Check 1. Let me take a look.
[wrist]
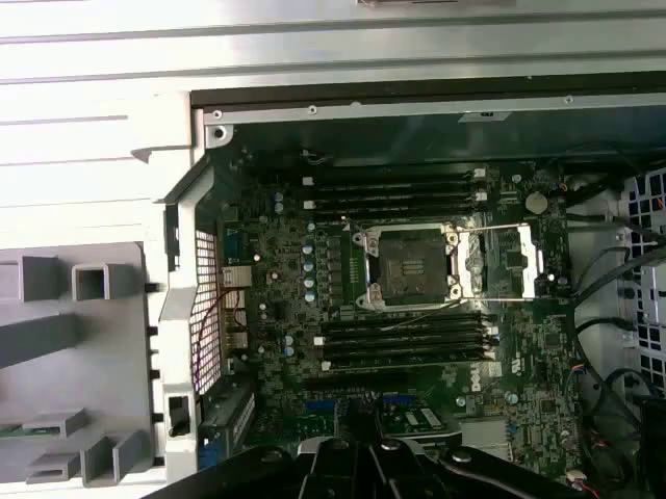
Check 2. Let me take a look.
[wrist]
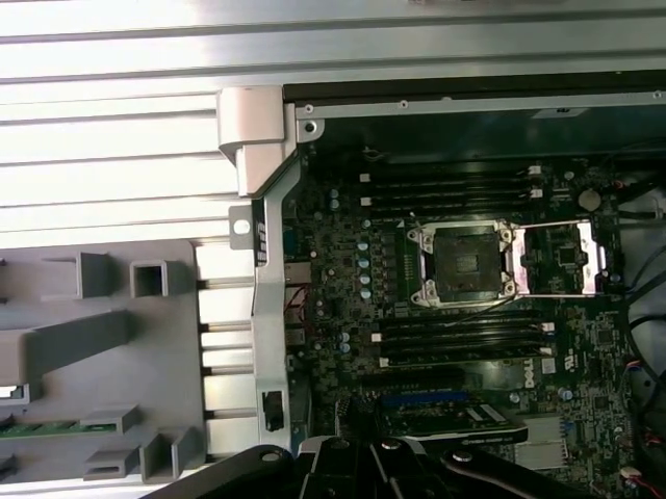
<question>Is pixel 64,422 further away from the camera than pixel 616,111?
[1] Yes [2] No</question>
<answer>[1]</answer>
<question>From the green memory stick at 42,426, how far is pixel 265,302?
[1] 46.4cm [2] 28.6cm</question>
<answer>[2]</answer>
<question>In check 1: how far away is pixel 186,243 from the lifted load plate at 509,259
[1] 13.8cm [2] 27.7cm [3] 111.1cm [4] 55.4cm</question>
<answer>[2]</answer>
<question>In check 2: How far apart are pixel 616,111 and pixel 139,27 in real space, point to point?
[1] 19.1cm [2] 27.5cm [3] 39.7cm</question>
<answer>[3]</answer>
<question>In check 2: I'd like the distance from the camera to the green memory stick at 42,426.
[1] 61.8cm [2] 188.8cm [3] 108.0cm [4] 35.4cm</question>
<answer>[4]</answer>
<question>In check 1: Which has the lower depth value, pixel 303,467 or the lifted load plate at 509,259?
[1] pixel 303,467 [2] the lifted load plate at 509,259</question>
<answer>[1]</answer>
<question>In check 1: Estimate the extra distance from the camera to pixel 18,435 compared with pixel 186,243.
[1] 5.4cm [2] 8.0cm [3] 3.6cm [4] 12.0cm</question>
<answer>[4]</answer>
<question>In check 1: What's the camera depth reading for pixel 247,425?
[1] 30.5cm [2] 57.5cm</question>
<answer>[1]</answer>
